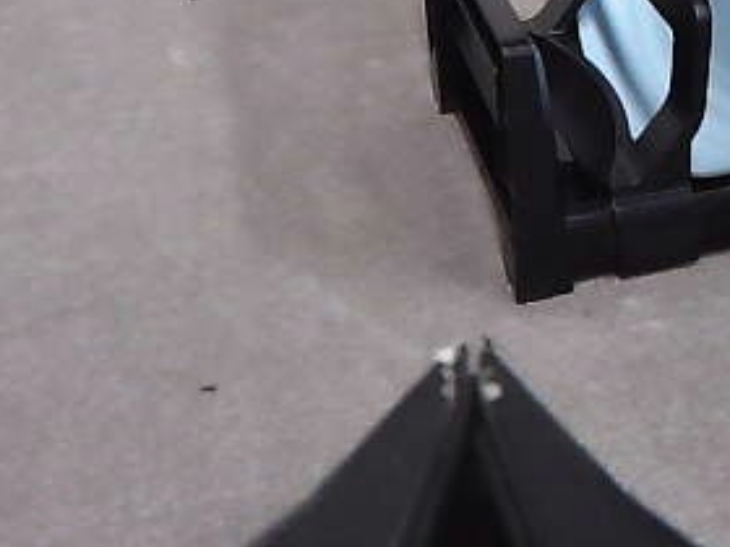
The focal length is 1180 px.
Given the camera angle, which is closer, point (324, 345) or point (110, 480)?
point (110, 480)

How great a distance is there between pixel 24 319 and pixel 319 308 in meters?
0.081

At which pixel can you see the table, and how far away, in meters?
[9,181], 0.392 meters

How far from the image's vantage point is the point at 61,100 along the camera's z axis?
0.431m

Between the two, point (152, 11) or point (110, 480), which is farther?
point (152, 11)

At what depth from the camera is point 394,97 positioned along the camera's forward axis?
0.408 metres

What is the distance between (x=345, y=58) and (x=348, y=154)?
65 mm

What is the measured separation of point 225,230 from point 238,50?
11.3 cm

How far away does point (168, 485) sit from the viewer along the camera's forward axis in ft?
0.935

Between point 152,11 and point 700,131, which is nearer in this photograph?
point 700,131

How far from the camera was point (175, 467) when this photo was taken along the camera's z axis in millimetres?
289

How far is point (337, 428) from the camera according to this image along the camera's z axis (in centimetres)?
29.1

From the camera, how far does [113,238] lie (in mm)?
361

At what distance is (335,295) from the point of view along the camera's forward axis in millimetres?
329

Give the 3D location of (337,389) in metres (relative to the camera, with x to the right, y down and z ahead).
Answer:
(-0.007, 0.029, 0.301)

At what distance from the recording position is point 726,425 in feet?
0.906

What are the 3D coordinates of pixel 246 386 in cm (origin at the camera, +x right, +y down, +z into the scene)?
(-2.9, 2.8, 30.6)

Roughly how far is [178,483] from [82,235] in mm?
108
